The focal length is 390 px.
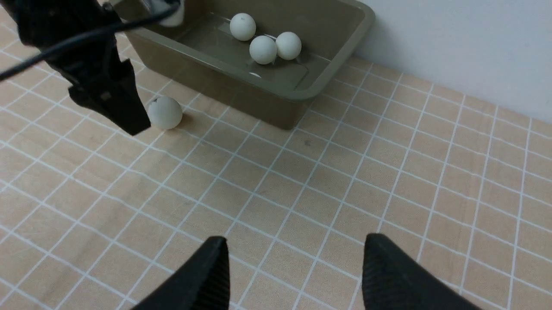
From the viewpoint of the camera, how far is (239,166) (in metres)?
0.478

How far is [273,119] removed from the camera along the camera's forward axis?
509 millimetres

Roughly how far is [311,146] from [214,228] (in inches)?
6.60

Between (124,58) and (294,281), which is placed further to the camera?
(124,58)

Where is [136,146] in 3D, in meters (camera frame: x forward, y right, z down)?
(0.485, -0.183, -0.020)

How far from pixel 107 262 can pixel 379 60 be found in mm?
479

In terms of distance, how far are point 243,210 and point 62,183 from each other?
20.7cm

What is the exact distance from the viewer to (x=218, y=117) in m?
0.526

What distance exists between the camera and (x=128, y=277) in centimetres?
38.3

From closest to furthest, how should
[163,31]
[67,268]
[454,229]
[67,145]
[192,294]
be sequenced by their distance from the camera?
[192,294] < [67,268] < [454,229] < [67,145] < [163,31]

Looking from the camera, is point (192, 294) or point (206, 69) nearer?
point (192, 294)

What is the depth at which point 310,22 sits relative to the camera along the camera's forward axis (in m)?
0.590

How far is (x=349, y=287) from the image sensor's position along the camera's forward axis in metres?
0.394

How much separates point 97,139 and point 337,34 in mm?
363

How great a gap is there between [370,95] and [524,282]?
1.004 feet

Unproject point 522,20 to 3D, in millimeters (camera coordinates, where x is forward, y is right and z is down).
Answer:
(490, 298, -178)

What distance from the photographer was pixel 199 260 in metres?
0.098

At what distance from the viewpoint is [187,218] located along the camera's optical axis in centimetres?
42.8

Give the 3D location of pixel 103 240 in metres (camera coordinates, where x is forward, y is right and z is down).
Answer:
(0.405, -0.186, 0.081)

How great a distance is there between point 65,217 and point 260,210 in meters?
0.207

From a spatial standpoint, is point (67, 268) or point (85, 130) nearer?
point (67, 268)

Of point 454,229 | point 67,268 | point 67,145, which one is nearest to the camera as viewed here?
point 67,268

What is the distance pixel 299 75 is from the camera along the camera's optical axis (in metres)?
0.584
